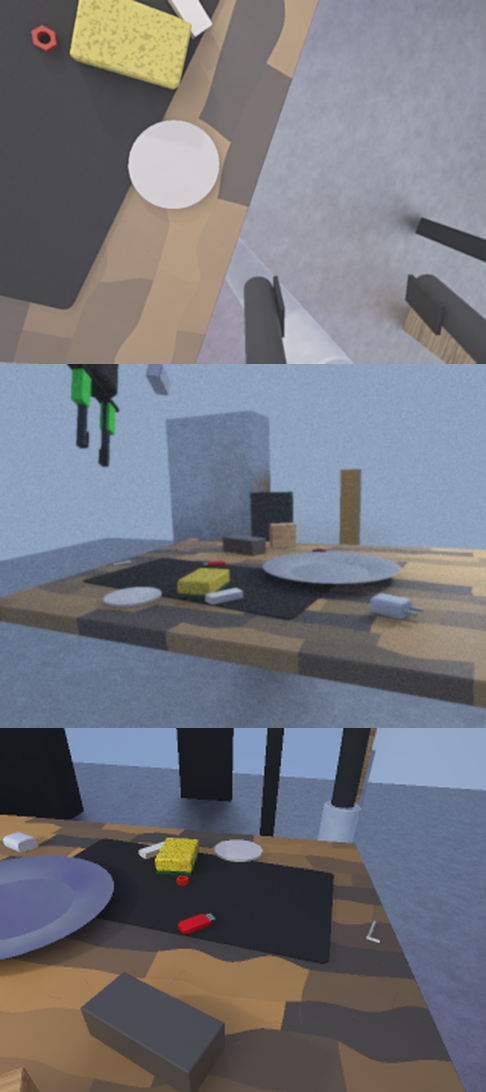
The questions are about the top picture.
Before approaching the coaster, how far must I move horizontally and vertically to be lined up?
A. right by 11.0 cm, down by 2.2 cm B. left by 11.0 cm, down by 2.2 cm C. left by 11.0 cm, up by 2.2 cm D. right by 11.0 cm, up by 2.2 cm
C
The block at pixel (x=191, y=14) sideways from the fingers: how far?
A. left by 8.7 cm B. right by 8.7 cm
A
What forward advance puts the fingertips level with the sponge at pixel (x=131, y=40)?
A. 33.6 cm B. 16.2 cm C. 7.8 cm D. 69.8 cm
B
